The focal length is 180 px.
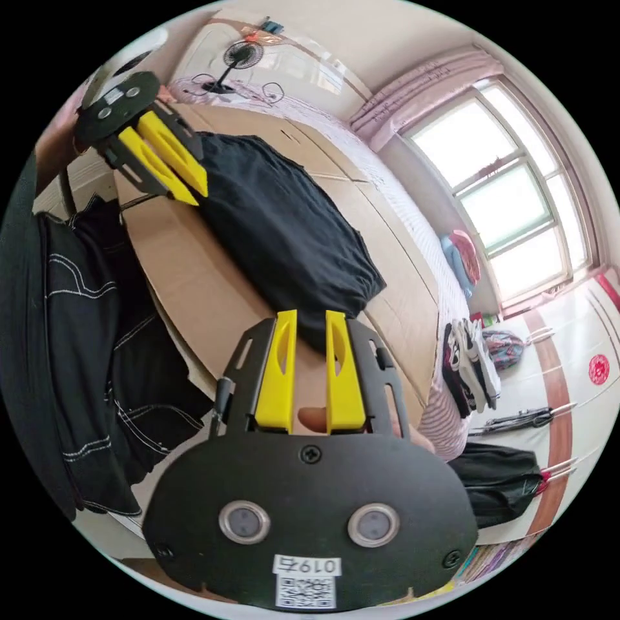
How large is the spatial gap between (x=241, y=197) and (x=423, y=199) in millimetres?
3389

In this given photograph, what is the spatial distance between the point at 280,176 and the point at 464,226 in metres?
3.401

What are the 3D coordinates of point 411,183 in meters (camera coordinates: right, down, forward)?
(1.670, -2.241, 2.340)

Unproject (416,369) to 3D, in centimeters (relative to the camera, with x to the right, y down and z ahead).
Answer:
(36.5, 18.8, 56.6)

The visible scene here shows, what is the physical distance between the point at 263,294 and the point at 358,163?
5.741 feet

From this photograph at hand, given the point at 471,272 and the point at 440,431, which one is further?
the point at 471,272

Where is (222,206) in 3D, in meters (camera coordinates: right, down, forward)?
(-0.170, -0.205, 0.282)

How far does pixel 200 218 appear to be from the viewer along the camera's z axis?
0.952ft

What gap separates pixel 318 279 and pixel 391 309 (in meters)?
0.352

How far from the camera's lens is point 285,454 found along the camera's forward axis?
4.5 centimetres

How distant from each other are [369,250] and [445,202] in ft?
10.086

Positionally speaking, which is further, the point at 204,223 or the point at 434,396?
the point at 434,396

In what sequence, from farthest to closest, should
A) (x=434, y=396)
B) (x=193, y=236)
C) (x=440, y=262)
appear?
1. (x=440, y=262)
2. (x=434, y=396)
3. (x=193, y=236)

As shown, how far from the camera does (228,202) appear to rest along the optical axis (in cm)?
28.9

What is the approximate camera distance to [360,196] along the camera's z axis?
83.0 centimetres

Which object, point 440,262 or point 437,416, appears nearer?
point 437,416

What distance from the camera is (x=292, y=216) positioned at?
41.6 centimetres

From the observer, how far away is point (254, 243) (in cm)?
29.8

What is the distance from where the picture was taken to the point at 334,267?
432 mm

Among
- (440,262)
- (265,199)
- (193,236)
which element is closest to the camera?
(193,236)

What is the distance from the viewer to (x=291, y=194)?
17.54 inches

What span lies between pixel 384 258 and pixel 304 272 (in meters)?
0.509

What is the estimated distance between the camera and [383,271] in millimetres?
637
